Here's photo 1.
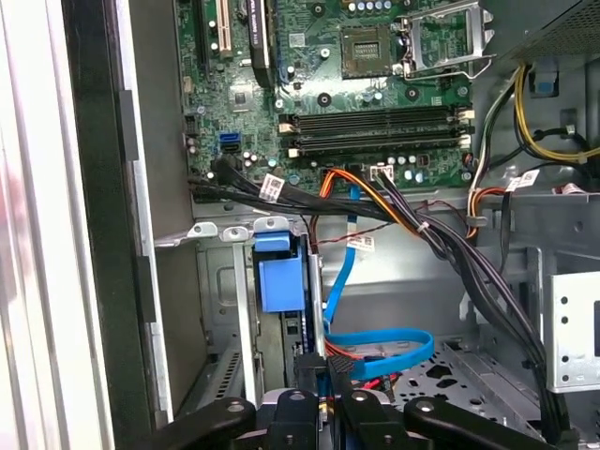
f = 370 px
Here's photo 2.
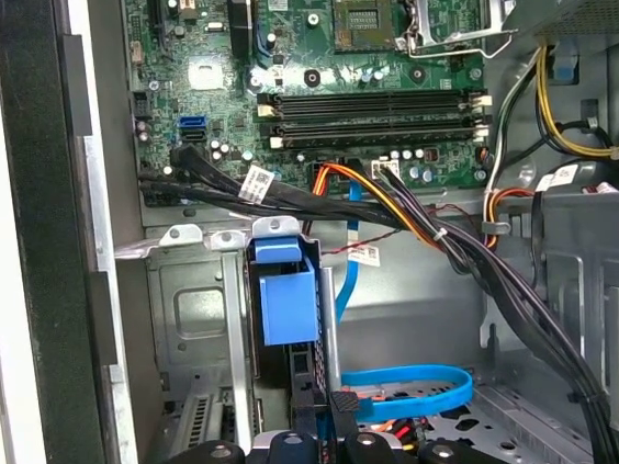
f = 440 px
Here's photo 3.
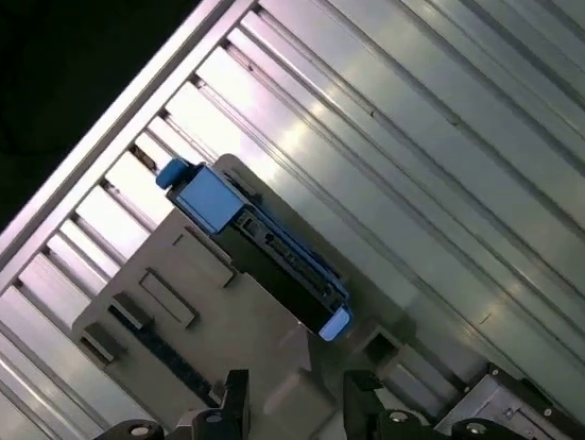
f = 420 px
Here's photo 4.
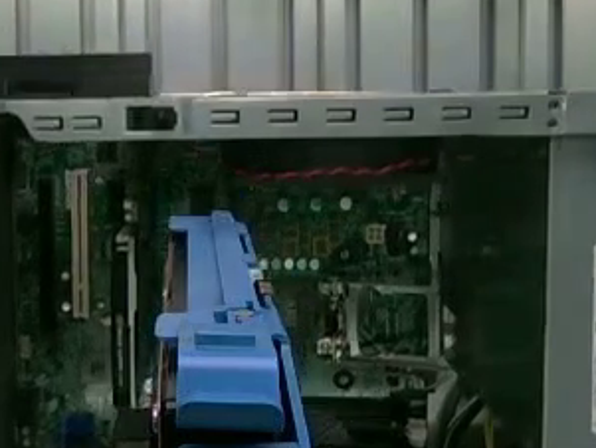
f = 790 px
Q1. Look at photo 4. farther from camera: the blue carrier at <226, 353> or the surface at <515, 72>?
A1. The surface at <515, 72>

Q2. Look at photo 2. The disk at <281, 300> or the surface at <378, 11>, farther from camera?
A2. The surface at <378, 11>

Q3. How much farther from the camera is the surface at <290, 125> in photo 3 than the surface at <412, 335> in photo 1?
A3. 16.2 cm

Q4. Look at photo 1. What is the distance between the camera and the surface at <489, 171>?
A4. 32.8 cm

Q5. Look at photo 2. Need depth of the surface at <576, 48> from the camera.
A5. 32.4 cm

